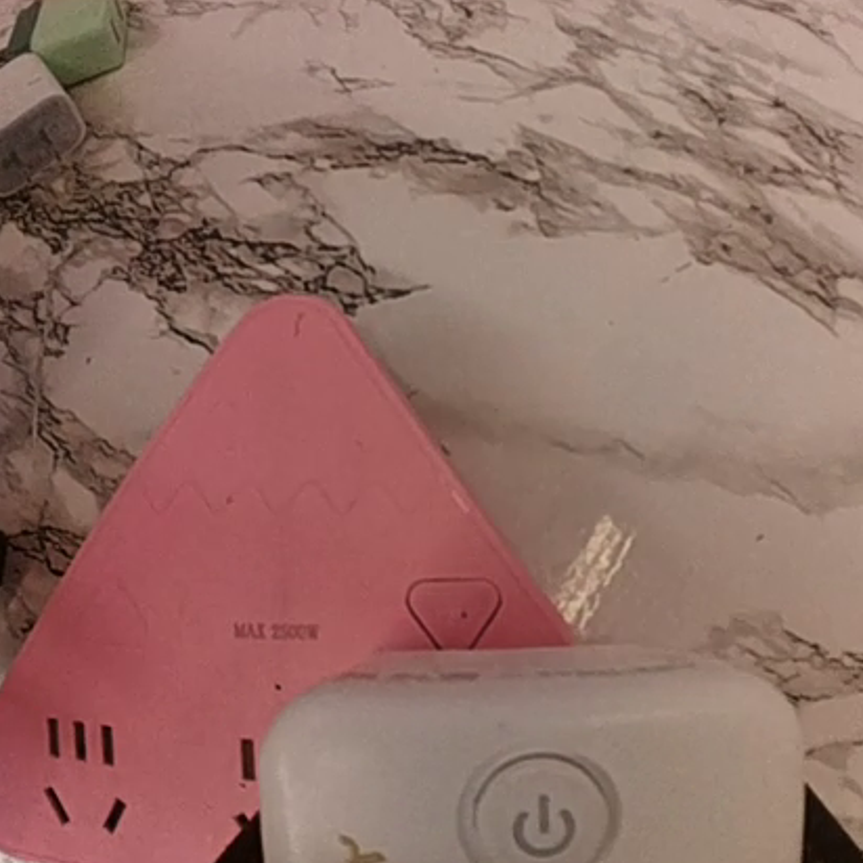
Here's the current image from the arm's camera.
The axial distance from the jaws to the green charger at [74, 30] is 19.7 centimeters.
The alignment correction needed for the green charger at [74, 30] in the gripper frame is 16.6 centimeters left and 14.1 centimeters up.
